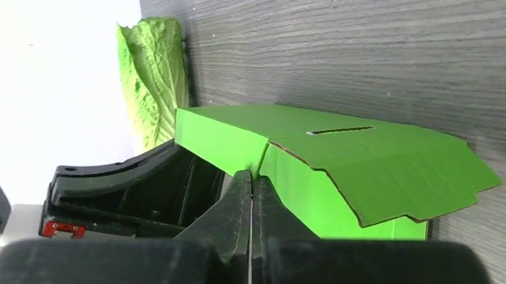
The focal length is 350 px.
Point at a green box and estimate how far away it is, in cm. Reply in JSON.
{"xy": [358, 178], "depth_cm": 10.9}
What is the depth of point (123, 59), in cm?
38.6
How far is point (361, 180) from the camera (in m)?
0.11
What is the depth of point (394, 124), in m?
0.17
